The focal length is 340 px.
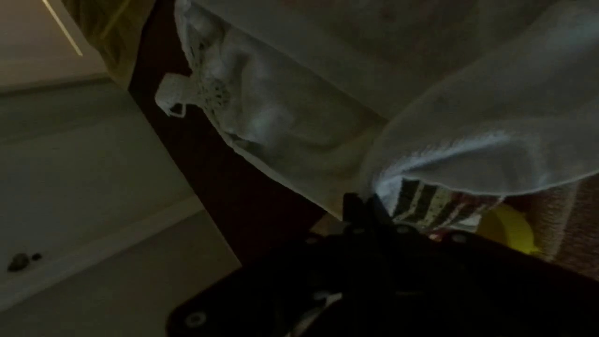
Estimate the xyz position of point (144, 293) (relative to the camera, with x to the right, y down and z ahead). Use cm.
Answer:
(-72.1, 56.7, 158.6)

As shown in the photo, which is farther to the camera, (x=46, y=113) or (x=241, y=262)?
(x=46, y=113)

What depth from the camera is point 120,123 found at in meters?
2.06

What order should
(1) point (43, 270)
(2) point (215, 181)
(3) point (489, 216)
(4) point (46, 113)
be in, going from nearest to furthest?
(3) point (489, 216), (2) point (215, 181), (1) point (43, 270), (4) point (46, 113)

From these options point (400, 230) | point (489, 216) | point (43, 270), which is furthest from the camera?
point (43, 270)

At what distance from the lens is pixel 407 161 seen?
0.533 ft

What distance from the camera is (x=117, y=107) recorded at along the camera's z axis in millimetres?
2073

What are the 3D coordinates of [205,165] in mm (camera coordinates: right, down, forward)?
(-160, -8, 576)

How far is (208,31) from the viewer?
0.42m

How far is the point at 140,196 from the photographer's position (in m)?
1.85

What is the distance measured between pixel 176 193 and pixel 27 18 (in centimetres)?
119.7

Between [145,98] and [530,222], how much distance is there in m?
0.61

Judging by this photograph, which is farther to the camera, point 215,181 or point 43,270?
point 43,270

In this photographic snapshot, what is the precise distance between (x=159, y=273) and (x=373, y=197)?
68.75 inches

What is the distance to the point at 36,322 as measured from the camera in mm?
1324

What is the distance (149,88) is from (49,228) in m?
1.33

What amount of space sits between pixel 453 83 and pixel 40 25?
233.3 cm

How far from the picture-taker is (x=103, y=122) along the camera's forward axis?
2.00 meters

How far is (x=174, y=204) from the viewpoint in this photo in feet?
6.31

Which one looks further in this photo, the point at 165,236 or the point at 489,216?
the point at 165,236

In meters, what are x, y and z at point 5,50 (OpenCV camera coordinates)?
(-1.419, -0.577, 1.650)

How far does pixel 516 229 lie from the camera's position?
0.26m

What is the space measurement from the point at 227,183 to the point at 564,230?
1.419ft
